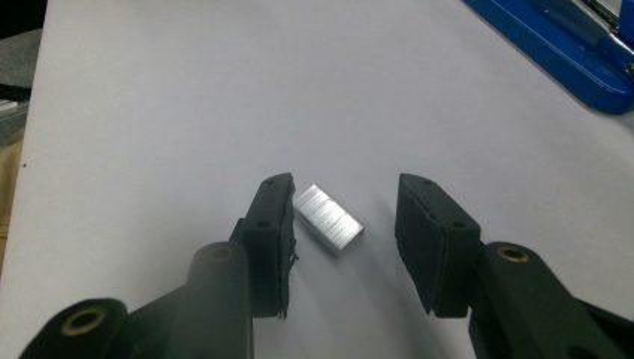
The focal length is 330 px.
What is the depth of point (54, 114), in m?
0.157
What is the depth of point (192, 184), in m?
0.130
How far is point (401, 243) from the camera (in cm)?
9.0
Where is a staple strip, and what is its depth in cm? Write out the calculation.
Position in the image: (328, 217)
Edges: (312, 231), (338, 205)
Apparent size = √((338 - 312)² + (231 - 205)²) = 37 px
Real size ≈ 1.3 cm
Depth = focal length × real size / apparent size = 330 × 1.3 / 37 = 11.6 cm
